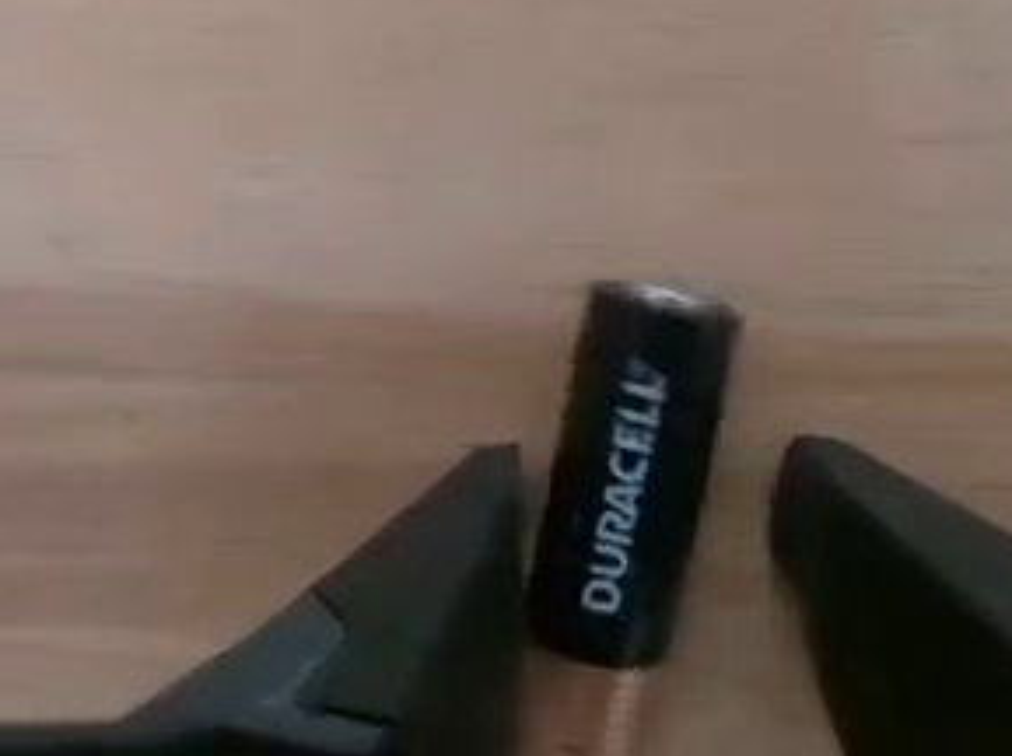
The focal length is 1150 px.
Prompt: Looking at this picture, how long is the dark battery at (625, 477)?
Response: about 3.4cm

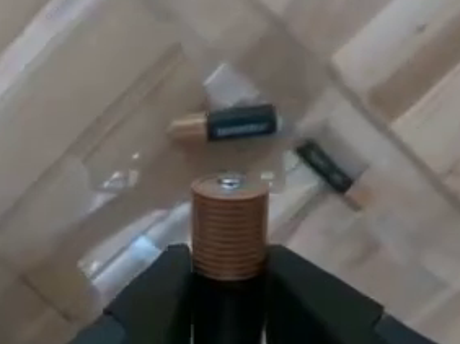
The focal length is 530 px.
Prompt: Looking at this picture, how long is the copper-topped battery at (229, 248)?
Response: about 1.8cm

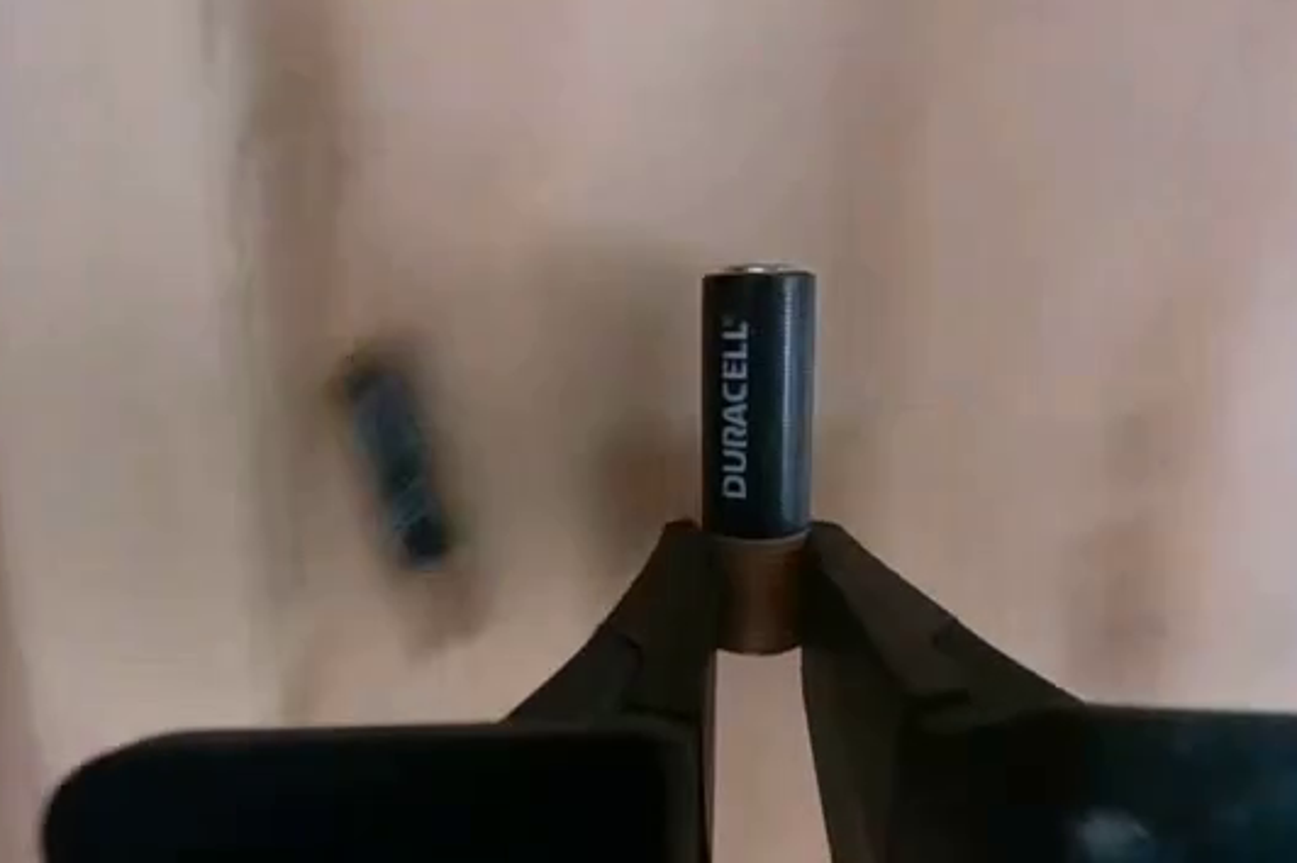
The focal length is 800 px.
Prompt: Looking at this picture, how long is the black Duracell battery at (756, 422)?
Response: about 4.7cm

